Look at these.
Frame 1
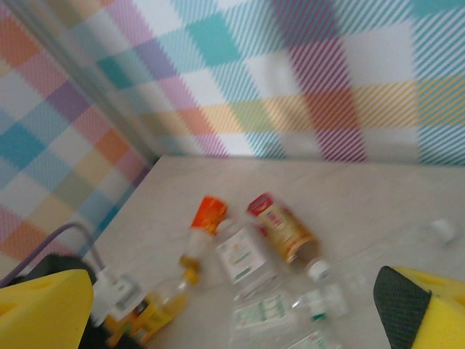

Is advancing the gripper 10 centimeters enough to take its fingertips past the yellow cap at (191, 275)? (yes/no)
No.
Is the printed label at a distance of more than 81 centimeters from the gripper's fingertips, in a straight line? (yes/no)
No.
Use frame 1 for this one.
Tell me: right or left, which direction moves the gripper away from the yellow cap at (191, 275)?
Right.
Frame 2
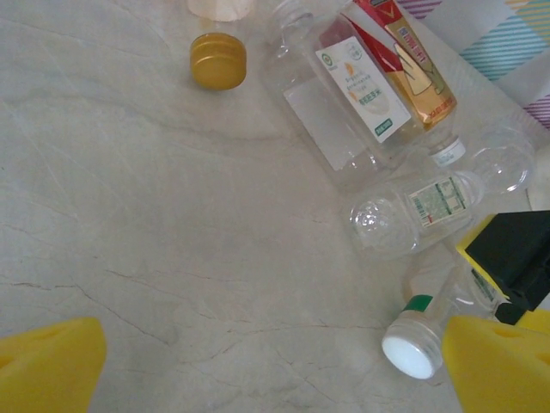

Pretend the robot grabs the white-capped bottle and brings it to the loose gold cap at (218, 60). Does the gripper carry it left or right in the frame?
Left.
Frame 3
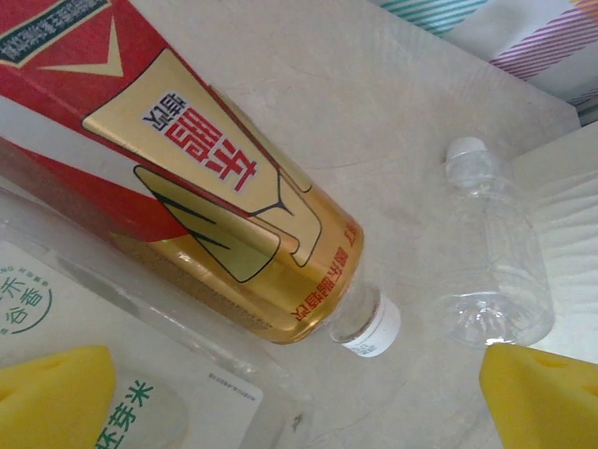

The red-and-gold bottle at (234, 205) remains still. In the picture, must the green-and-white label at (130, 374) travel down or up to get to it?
Up.
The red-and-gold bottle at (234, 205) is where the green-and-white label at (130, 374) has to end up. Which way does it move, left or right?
Right.
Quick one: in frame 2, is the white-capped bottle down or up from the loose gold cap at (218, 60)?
Down.
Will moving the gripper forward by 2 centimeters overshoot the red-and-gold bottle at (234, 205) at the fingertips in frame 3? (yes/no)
No.
